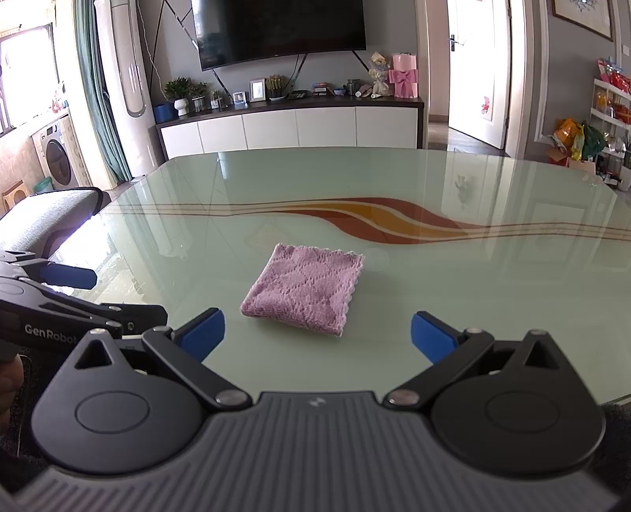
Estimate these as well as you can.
Which one is farther, camera-wise: point x=382, y=307 or point x=422, y=90? Reply in plain English.
My answer is point x=422, y=90.
As seen in the photo, which lies farther from the camera: point x=564, y=234 or point x=470, y=111? Reply in plain English.
Looks like point x=470, y=111.
What is the depth value of point x=499, y=104? Reply in plain English.
Estimated at 191 cm.
Is point x=435, y=82 further away from the camera than point x=95, y=125?
yes
